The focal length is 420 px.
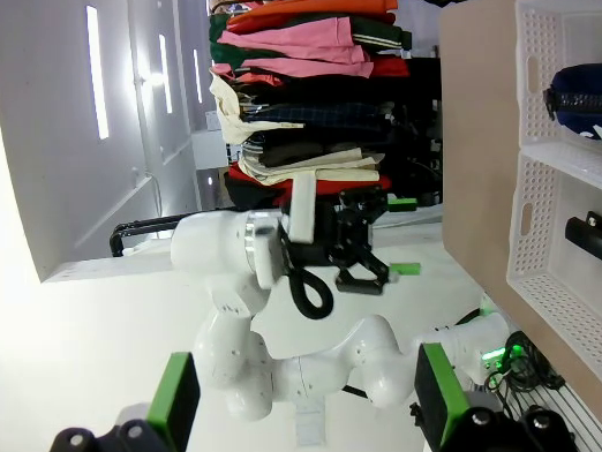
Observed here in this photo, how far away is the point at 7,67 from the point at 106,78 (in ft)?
4.157

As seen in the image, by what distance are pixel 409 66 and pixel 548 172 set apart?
1448 mm

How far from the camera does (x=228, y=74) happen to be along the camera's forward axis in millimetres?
1823

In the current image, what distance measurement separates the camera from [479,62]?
696 mm

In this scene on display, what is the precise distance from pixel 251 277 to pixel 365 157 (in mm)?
1457

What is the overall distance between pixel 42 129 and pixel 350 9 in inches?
66.64

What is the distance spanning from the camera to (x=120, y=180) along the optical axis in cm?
301.3

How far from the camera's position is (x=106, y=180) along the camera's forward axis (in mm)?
2759

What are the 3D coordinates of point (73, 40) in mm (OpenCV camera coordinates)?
(-1474, -1208, 2251)

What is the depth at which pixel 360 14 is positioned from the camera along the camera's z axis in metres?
1.632

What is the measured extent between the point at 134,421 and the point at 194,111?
5.506 m

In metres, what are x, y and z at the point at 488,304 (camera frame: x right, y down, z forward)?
(0.521, 0.217, 1.070)

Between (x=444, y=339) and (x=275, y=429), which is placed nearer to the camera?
(x=444, y=339)

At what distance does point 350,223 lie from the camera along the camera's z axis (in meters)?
0.526

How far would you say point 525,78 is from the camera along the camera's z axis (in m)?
0.481

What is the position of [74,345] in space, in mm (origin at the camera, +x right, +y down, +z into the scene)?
(-1221, 633, 1960)

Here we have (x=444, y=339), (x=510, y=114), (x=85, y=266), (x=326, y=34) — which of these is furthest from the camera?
(x=85, y=266)

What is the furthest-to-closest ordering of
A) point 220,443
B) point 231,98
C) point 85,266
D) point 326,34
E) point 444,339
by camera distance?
point 220,443 > point 85,266 > point 231,98 > point 326,34 > point 444,339

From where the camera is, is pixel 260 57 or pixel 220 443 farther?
pixel 220 443

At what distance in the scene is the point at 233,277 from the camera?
0.571 m

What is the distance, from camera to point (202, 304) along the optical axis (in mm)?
1889

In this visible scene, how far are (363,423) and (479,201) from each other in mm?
1807

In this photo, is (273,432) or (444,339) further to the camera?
(273,432)
